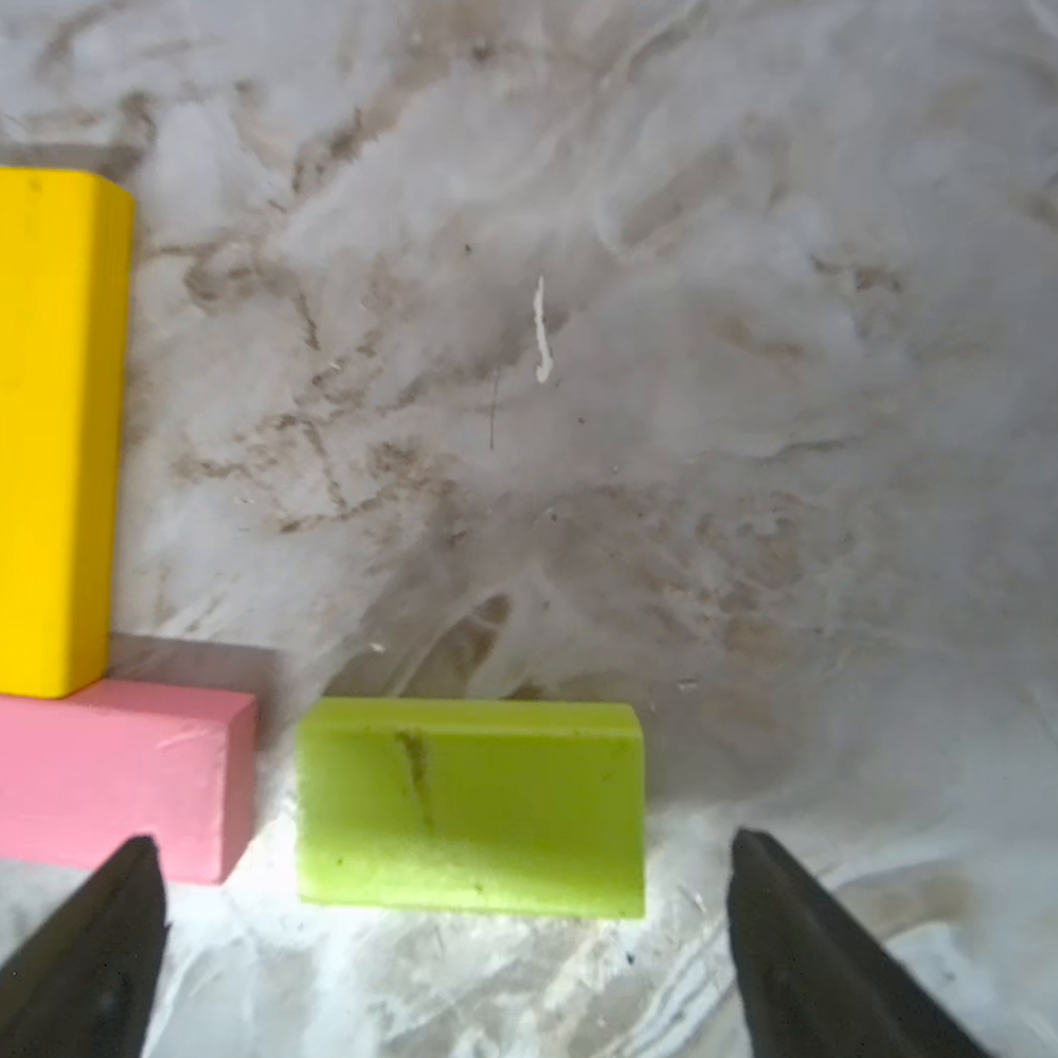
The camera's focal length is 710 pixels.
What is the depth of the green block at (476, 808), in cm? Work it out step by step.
Physical span ≈ 5.9 cm
Opposite edges: (296, 804), (643, 812)
Span in the image = √((643 − 296)² + (812 − 804)²) = 347 px
Depth = focal length × physical span ÷ span in the image = 710 × 5.9 ÷ 347 = 12.1 cm
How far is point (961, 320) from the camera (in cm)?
12.7
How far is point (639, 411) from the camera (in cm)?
13.3
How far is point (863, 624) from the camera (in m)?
0.129
